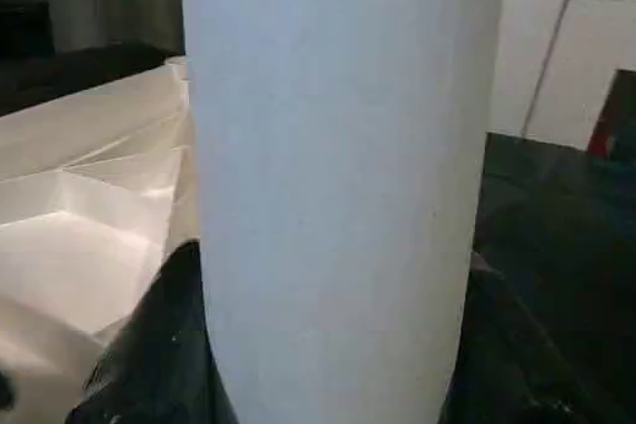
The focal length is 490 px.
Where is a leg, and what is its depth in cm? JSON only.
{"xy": [339, 162], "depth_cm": 5.6}
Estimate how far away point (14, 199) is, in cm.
32.2
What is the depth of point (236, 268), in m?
0.07
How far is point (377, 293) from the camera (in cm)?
6.2
